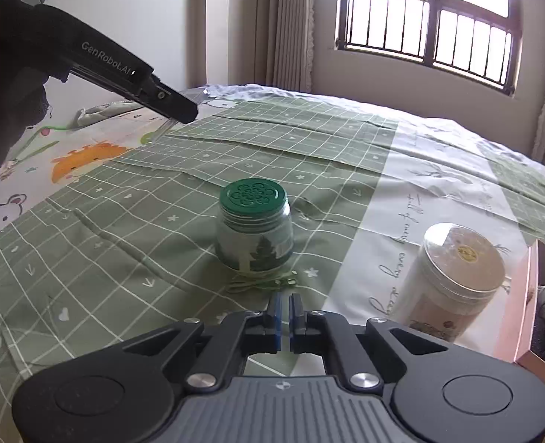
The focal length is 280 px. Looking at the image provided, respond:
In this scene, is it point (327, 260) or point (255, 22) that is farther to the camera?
point (255, 22)

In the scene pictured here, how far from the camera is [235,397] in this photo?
4.9cm

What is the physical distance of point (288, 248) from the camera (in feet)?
0.93

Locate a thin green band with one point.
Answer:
[260, 284]

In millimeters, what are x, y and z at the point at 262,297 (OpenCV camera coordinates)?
(-10, 74, 263)

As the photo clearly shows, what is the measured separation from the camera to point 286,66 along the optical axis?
6.307 ft

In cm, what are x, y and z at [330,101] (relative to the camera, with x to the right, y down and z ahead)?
(24.3, -51.6, 109.1)

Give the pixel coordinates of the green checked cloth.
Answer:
(131, 220)

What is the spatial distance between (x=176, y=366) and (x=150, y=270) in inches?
9.66

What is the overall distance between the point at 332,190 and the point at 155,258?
277mm

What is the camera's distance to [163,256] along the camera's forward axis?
299mm

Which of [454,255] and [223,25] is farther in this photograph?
[223,25]

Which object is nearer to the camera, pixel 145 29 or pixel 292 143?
pixel 292 143

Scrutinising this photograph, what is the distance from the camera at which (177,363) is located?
65 millimetres

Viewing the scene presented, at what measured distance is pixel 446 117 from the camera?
1646 mm

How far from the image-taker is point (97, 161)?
0.55 meters

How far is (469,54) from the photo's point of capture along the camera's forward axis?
1.36 meters

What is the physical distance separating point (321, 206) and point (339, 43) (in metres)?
2.02

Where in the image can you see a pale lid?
(454, 276)

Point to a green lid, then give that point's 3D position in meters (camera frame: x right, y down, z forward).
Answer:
[253,196], at (-0.018, -0.024, 0.270)
